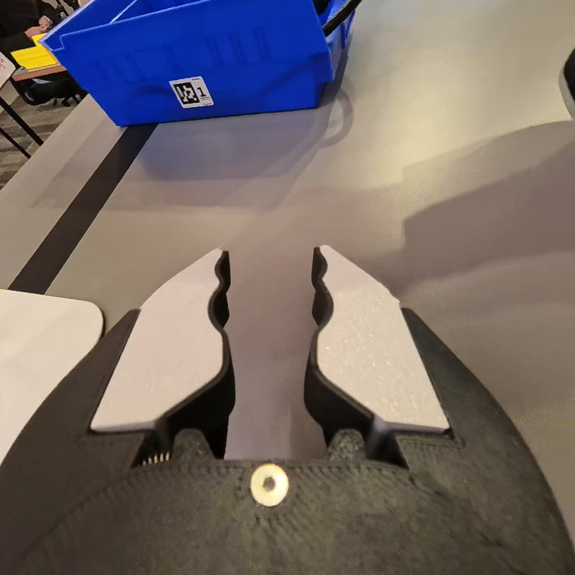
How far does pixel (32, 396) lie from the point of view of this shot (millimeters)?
About 192 mm.
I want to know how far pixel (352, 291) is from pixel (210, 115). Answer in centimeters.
About 31.7 cm apart.
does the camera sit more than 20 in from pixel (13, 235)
nope
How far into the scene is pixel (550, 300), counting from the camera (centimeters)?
About 16.4 cm.
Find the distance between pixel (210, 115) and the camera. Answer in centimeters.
I'd say 32.4 cm.
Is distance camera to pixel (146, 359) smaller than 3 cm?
nope
